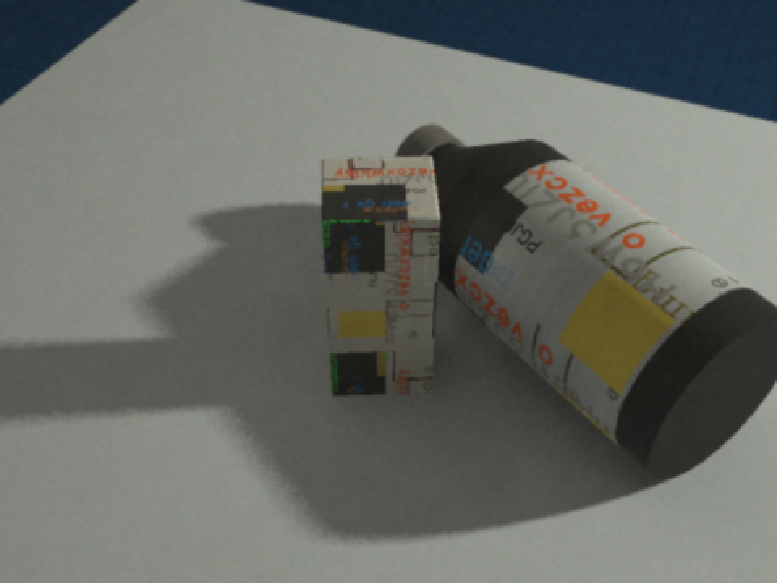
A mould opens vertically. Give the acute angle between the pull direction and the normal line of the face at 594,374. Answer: 76°.
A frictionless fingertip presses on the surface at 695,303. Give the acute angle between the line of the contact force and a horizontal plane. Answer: 81°.
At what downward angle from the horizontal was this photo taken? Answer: 44°.
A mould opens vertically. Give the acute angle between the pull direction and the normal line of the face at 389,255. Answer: 90°.
